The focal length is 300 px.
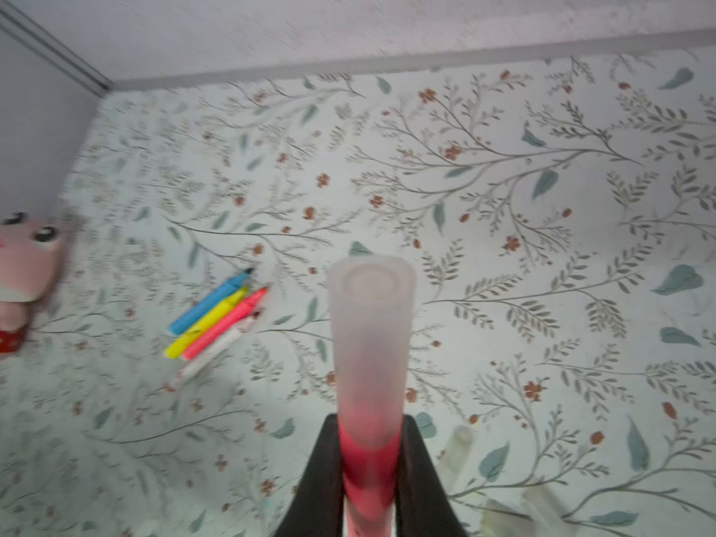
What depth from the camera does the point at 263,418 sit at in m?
0.308

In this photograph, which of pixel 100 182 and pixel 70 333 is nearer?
pixel 70 333

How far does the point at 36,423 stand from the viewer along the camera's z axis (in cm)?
42.2

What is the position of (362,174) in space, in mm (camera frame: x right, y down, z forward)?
(6, -98, 333)

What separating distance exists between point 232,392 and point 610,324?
35.4cm

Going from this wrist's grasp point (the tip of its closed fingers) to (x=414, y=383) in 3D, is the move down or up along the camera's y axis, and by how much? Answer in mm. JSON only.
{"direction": "down", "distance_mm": 46}

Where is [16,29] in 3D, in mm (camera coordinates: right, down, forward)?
(-546, -359, 498)

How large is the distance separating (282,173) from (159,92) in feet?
1.055

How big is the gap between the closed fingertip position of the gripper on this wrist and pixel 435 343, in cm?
18.3

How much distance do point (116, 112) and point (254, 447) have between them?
583 mm

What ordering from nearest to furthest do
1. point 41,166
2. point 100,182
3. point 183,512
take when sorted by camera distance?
1. point 183,512
2. point 100,182
3. point 41,166

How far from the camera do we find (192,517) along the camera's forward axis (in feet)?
1.021

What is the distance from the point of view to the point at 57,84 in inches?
22.34

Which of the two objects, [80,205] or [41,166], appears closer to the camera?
[80,205]

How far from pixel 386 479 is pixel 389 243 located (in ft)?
0.792

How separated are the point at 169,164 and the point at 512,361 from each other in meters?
0.506

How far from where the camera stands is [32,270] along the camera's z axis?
1.451ft

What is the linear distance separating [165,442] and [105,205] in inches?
14.11

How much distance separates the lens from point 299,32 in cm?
39.4

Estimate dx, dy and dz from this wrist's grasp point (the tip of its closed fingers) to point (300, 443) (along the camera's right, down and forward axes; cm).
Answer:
(-5.6, 10.6, 19.4)

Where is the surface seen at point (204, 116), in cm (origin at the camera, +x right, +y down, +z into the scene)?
(-22.8, -21.3, 45.4)

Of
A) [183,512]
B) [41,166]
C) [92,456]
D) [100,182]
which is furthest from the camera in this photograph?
[41,166]

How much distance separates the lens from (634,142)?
0.800 ft

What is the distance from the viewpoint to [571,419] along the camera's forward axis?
8.61 inches

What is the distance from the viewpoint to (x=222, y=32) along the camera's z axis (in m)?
0.426

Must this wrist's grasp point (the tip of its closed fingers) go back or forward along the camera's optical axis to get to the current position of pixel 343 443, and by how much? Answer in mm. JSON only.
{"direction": "back", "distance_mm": 23}

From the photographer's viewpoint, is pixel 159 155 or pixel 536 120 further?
pixel 159 155
